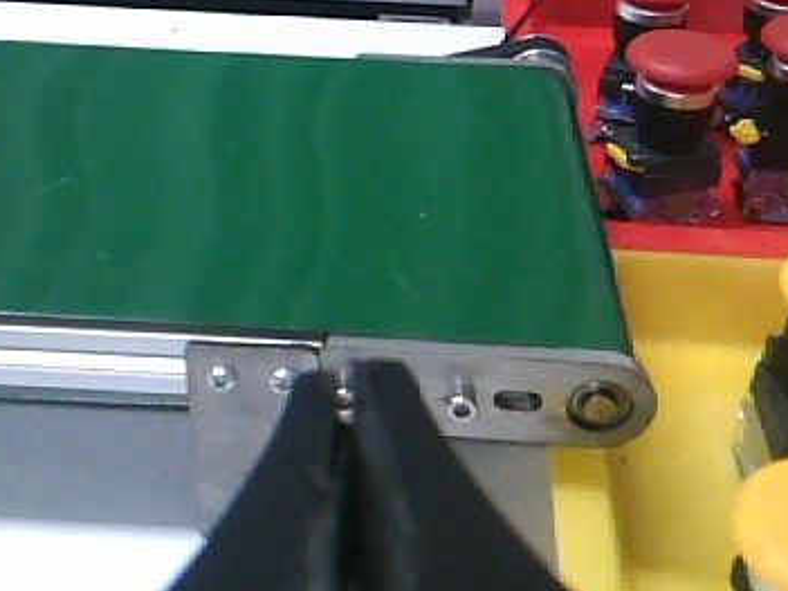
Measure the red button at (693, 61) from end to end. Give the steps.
Physical size ≈ 3.5 cm
Endpoints: (629, 61), (735, 61)
Size in pixels = 735 - 629 = 106 px
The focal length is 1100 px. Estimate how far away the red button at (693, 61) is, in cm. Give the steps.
Distance = focal length * physical size / size in pixels = 1100 * 3.5 / 106 = 36.3 cm
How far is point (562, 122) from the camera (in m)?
0.360
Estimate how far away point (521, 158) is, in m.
0.341
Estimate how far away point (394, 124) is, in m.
0.357
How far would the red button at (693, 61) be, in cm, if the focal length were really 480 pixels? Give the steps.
Distance = focal length * physical size / size in pixels = 480 * 3.5 / 106 = 15.8 cm
